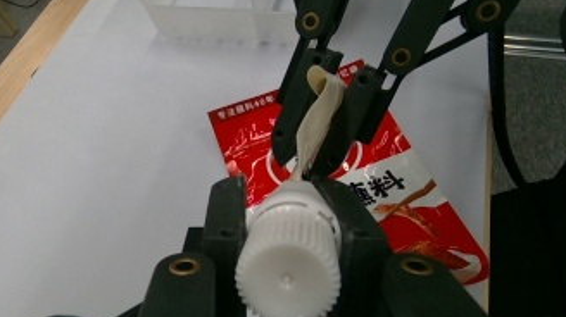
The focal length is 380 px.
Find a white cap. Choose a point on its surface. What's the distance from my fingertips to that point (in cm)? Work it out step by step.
Where the fingertips would meet: pixel (270, 211), depth: about 11.4 cm
White cap: pixel (287, 269), depth: about 7.5 cm
Forward = object depth - fingertip depth = 7.5 - 11.4 = -3.9 cm
Right of the fingertips: about 0.0 cm
Down from the fingertips: about 0.9 cm
Distance = sqrt(forward^2 + right^2 + down^2) = sqrt((-3.9)^2 + 0.0^2 + 0.9^2) = 4.0 cm
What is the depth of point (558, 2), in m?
1.138
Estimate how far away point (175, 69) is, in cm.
42.1
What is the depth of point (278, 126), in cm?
14.0
